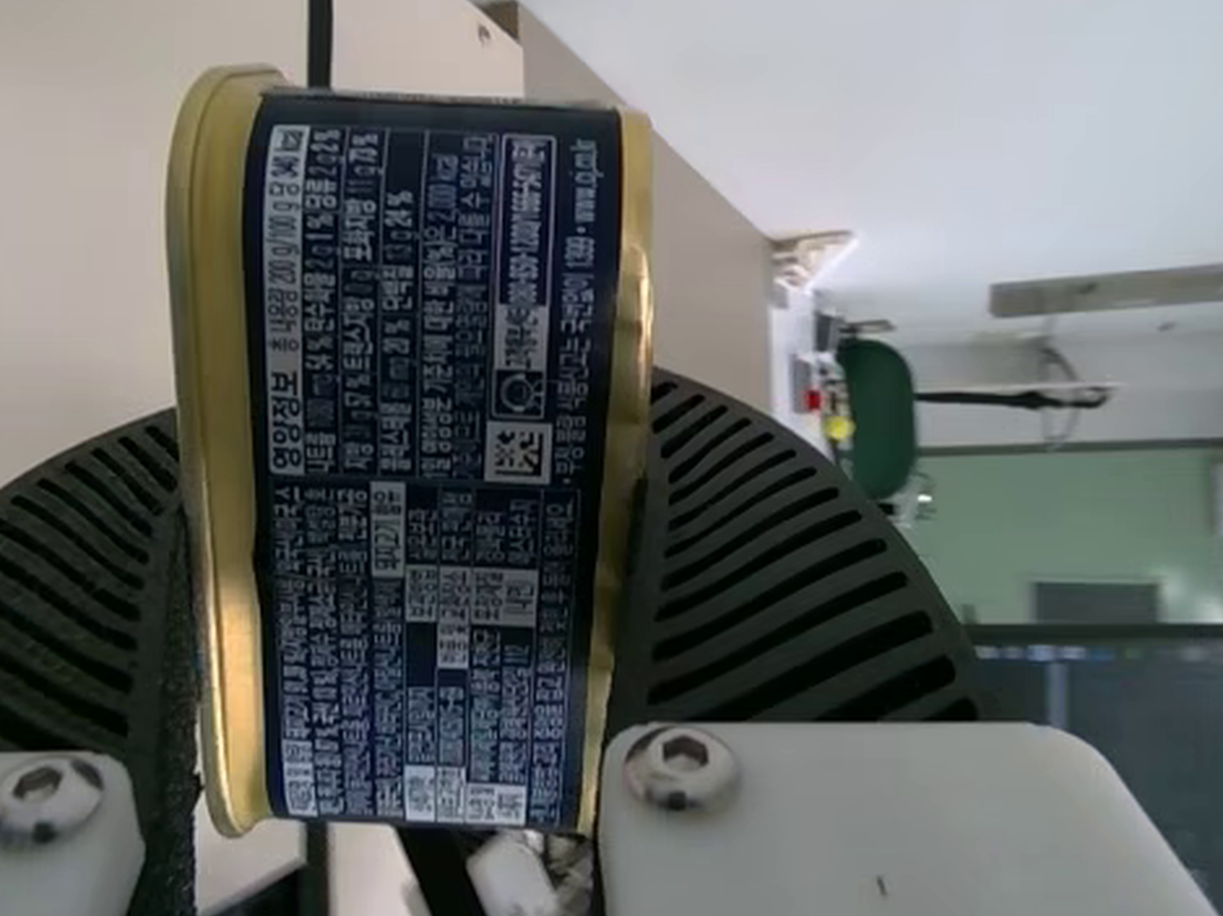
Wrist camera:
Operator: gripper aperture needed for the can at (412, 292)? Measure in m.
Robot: 0.048
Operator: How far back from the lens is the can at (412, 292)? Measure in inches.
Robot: 4.0
